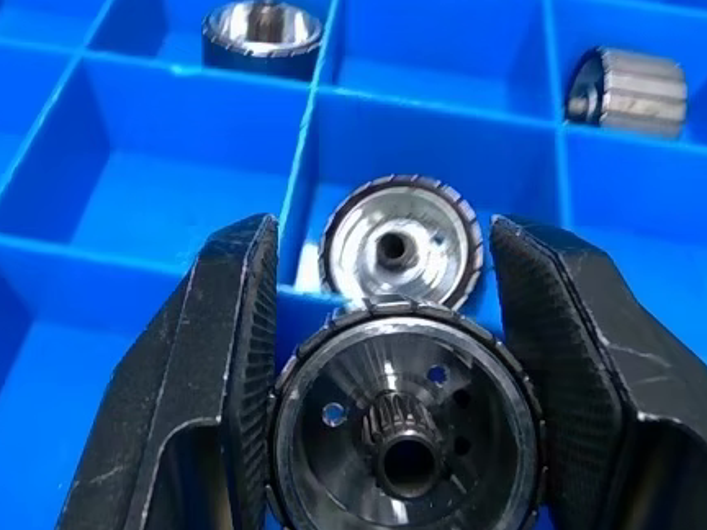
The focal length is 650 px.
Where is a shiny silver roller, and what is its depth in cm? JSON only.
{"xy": [265, 35], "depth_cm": 17.0}
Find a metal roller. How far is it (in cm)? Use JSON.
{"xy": [622, 90], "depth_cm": 15.3}
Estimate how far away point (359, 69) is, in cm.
19.1
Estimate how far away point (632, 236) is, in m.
0.162
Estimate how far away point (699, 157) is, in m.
0.141
